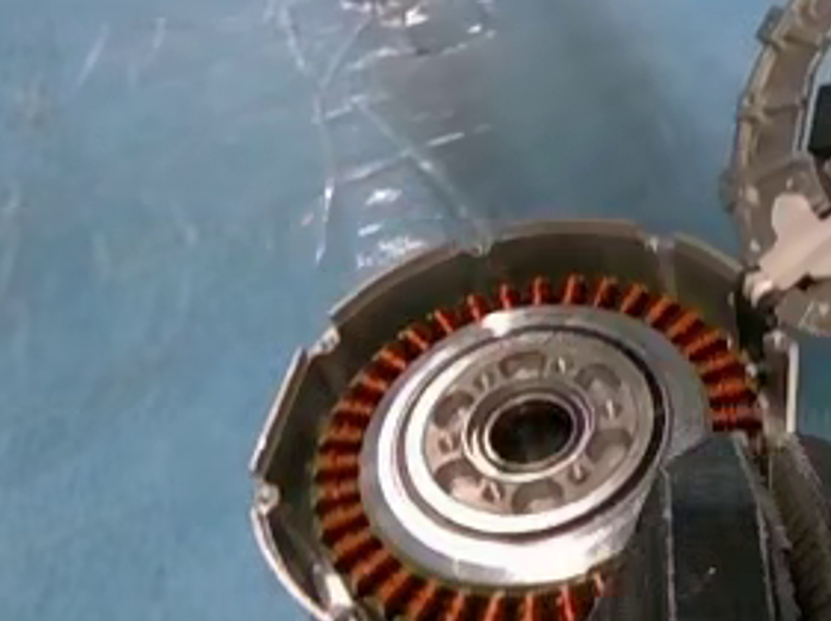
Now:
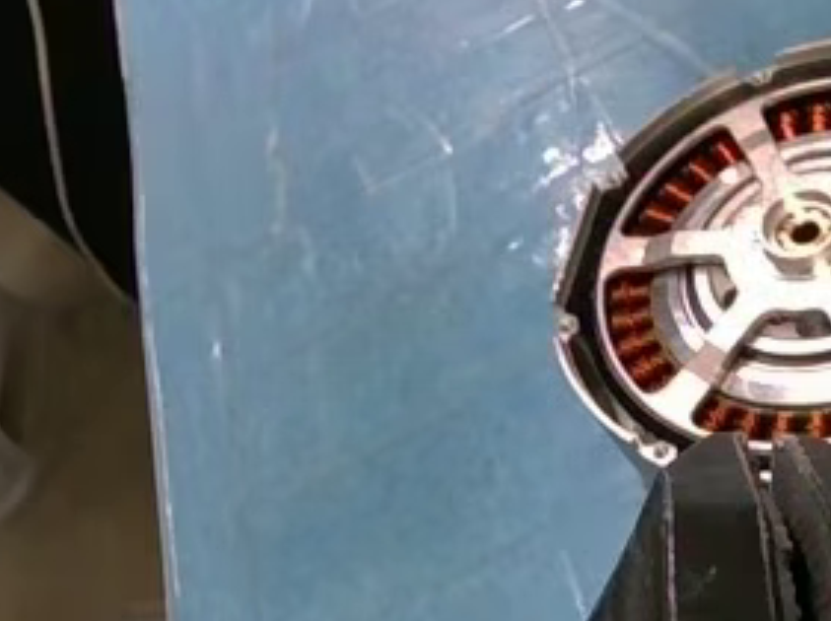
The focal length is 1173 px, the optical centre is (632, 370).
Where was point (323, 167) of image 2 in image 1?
[60, 240]
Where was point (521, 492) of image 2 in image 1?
[188, 610]
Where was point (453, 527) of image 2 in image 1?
out of view
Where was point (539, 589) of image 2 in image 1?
out of view
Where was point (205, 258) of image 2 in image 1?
out of view
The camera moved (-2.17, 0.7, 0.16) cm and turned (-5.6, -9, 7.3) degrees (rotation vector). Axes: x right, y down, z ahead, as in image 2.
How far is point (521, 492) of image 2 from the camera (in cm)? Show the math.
Same point in image 1: (188, 610)
Lens distortion: small
Without the rotation = (188, 610) rotated by (5.6, 9, -7.3) degrees = (418, 525)
Shift in x = 418 - 521 = -103 px
Pixels from centre = 418 - 632 = -214 px
Depth = (focal length × move right - pixels from centre × move ahead) / shift = (1173 × (-2.17) - (-214) × 0.16) / (-103) = (-2545.41 - (-34.24)) / (-103) = -2511.17 / (-103) = 24.4 cm
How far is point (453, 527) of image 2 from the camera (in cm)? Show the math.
Same point in image 1: out of view, so can't triangulate
Estimated depth ≈ 23.6 cm
